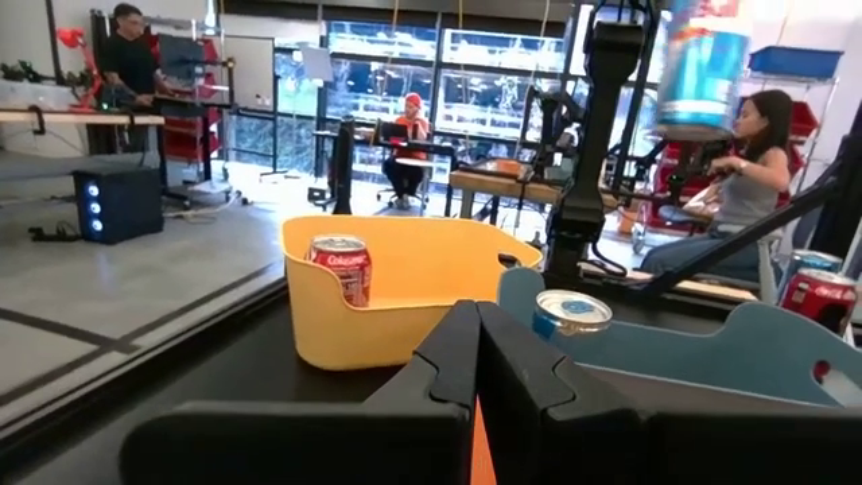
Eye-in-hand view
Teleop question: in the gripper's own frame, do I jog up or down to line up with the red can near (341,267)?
You'd move down.
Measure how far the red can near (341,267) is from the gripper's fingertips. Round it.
The red can near (341,267) is 13in away.
